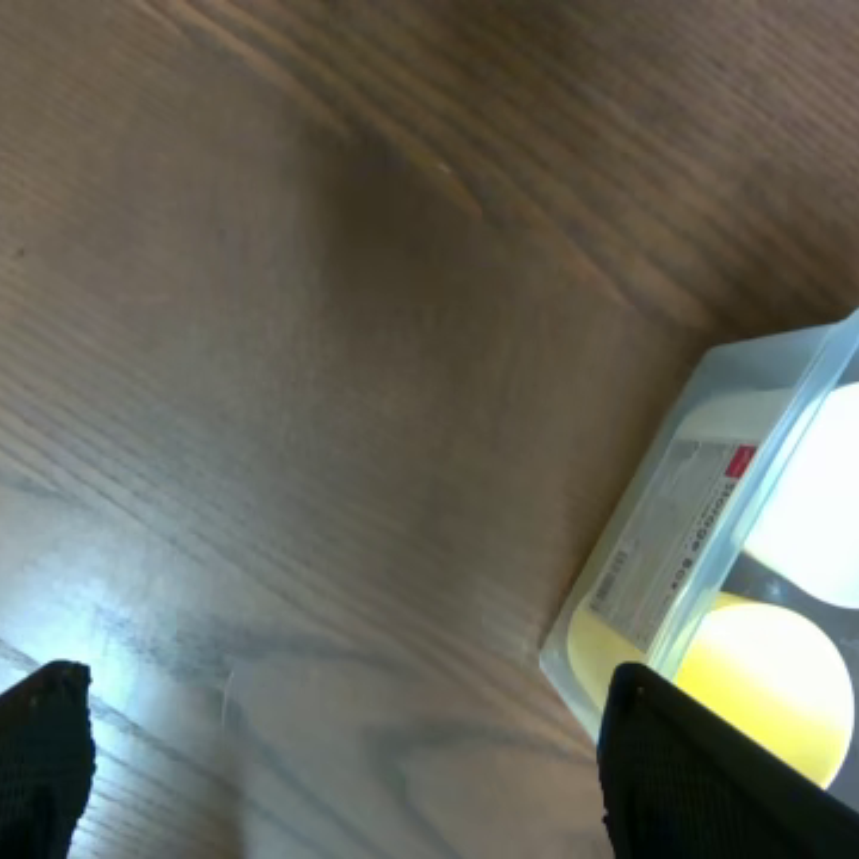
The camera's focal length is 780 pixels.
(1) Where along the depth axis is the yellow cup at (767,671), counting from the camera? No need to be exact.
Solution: 255 mm from the camera.
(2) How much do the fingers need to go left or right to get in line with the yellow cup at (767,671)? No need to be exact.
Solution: It comes to 144 mm right.
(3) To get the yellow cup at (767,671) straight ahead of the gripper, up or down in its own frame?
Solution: Go down.
